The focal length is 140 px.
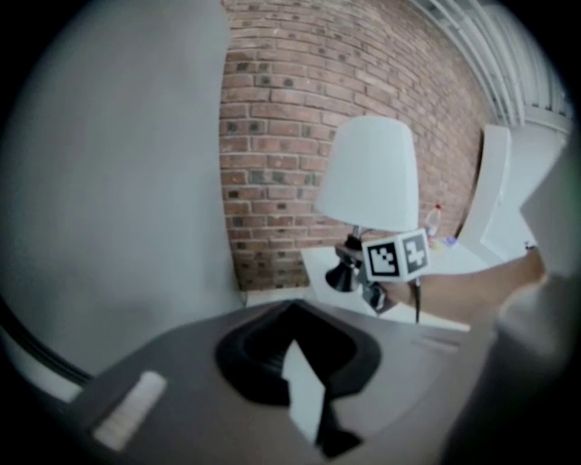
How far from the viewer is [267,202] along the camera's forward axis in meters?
0.516

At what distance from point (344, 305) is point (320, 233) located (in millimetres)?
382

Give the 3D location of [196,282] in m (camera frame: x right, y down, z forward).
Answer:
(-0.180, 0.096, 0.222)

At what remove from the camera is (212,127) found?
28.0 centimetres

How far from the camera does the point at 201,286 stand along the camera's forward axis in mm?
238

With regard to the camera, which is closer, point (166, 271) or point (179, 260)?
point (166, 271)

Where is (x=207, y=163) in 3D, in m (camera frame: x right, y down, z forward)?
(-0.204, -0.167, 0.282)

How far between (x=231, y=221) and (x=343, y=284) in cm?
46.1

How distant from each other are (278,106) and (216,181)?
0.323 m

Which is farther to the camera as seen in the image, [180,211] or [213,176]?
[213,176]

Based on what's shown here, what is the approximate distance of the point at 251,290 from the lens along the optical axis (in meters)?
0.736

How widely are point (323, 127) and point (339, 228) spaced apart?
0.432 meters

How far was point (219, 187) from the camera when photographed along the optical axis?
0.386 meters

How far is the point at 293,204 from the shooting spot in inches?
21.22

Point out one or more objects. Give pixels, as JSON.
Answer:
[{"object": "shade", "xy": [368, 177]}]

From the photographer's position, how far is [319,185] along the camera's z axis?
1.697ft

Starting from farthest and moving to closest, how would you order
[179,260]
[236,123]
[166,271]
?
[236,123], [179,260], [166,271]

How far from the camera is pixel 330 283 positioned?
33.5 cm
